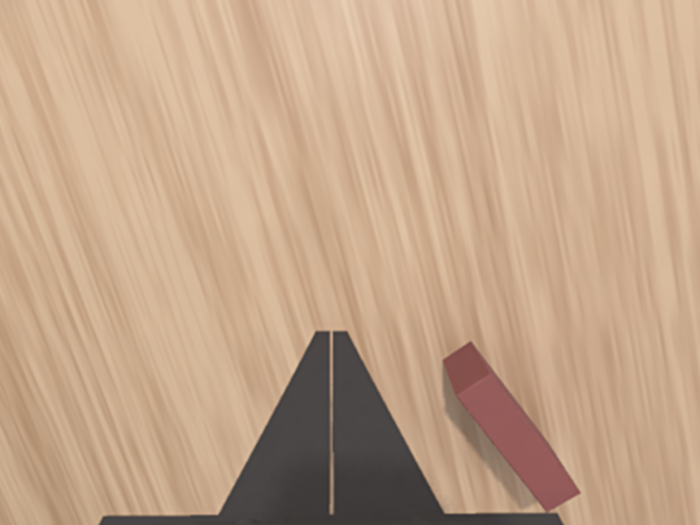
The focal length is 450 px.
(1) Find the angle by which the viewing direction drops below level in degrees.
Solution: 79
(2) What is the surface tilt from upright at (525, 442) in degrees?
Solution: 90
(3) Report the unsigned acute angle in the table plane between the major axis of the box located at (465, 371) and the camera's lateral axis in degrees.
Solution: 52
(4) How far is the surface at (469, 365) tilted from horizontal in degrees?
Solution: 90
